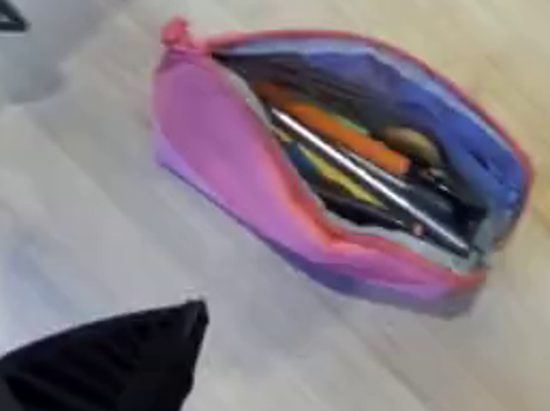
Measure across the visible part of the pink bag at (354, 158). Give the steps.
Actual size ≈ 22.0 cm
Edge pixels: (154, 106), (525, 203)
Size in pixels = √((525 − 154)² + (203 − 106)²) = 383 px
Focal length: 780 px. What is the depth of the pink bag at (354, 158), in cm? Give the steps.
Depth = focal length × actual size / size in pixels = 780 × 22.0 / 383 = 44.8 cm
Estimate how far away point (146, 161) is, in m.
0.483
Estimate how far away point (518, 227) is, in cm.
50.3
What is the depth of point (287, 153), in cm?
45.7
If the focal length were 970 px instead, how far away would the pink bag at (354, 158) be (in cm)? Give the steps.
Depth = focal length × actual size / size in pixels = 970 × 22.0 / 383 = 55.7 cm
